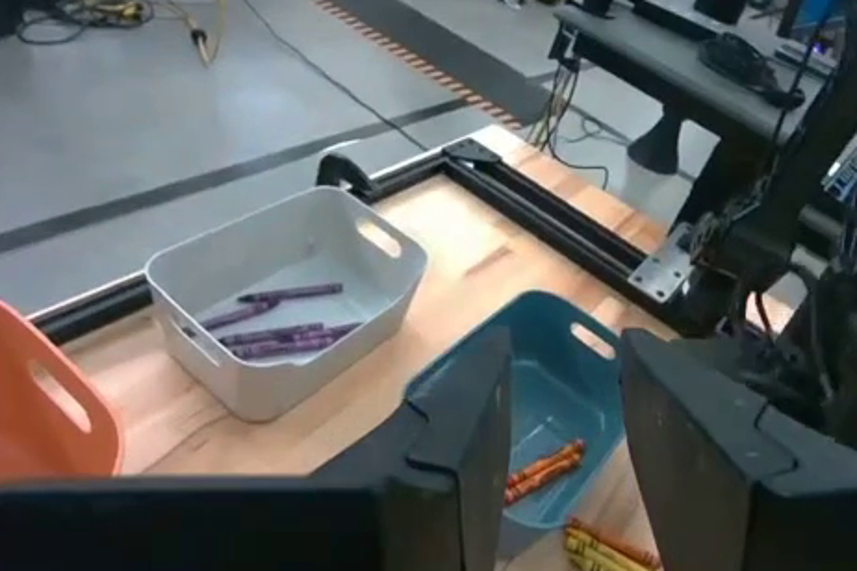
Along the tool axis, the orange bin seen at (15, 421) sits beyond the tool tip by 22.1 cm.
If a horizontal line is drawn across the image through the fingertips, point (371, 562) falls below it.
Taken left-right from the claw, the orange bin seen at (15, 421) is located 32.9 cm left.
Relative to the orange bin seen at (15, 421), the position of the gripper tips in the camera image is higher.
